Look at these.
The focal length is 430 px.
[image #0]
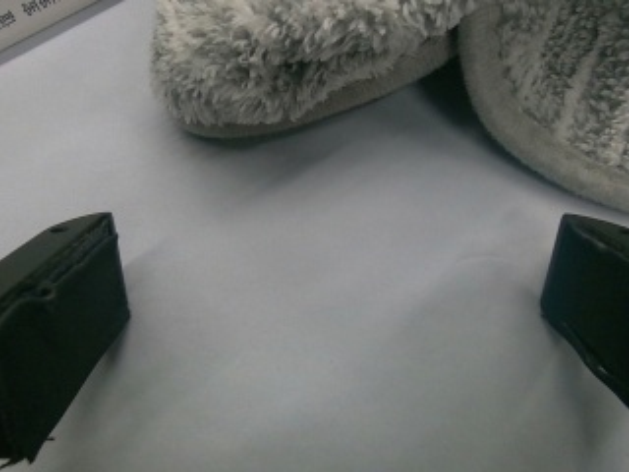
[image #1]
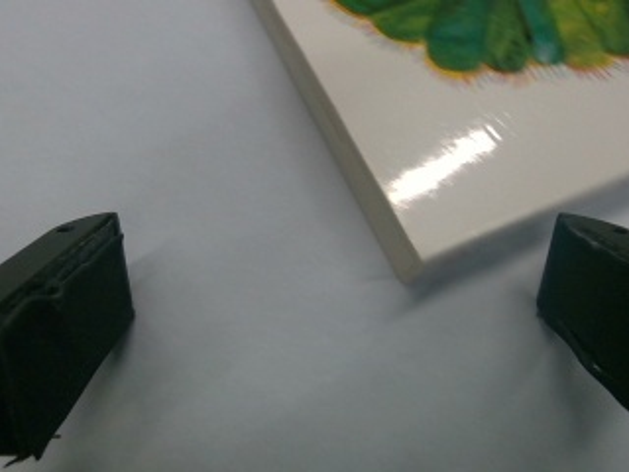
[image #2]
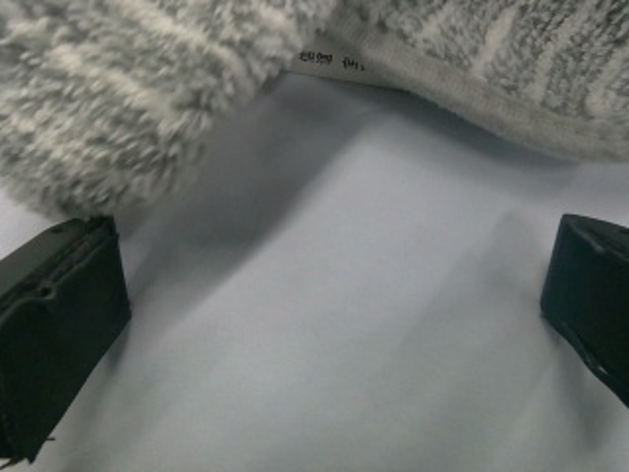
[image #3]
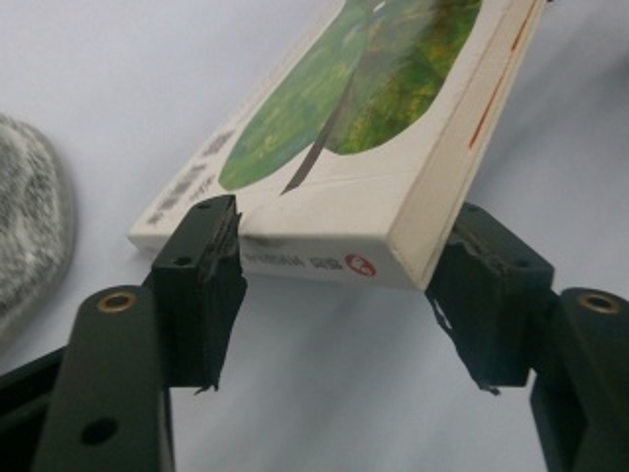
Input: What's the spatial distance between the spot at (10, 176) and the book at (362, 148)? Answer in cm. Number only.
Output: 13.4
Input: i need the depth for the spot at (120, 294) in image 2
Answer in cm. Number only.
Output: 8.2
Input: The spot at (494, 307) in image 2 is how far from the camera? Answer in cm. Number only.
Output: 10.1
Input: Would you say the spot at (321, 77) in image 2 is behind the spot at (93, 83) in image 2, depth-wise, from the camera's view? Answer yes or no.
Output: yes
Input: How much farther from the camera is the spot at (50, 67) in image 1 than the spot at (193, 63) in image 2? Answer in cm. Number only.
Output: 4.7
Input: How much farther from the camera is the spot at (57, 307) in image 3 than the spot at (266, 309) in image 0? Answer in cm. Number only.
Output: 6.7
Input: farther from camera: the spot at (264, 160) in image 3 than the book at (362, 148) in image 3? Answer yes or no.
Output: yes
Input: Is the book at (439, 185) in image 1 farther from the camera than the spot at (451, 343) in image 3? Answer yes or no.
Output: no
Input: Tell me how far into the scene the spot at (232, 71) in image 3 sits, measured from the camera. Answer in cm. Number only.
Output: 22.3
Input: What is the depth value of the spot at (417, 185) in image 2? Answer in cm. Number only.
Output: 11.3
